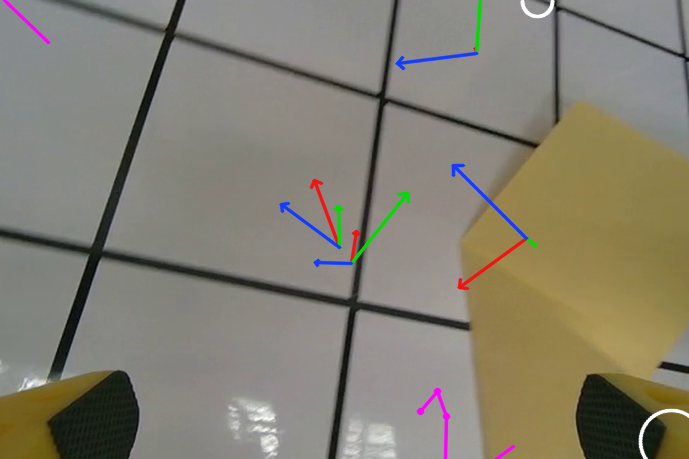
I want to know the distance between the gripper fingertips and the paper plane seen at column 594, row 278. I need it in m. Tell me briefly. About 0.174 metres straight-line.
